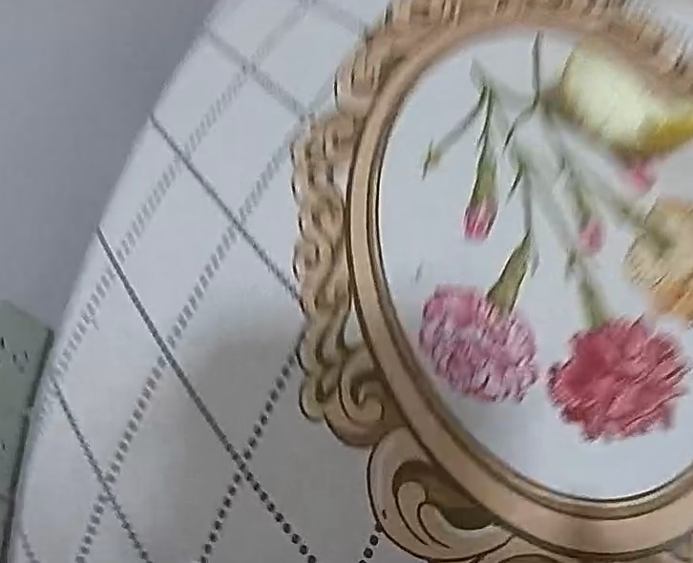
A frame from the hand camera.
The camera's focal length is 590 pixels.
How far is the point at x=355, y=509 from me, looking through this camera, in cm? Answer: 18.6cm
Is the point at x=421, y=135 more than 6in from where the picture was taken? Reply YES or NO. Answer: YES
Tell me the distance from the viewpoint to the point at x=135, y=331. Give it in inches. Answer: 9.6in
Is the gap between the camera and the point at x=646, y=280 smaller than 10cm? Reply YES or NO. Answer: NO
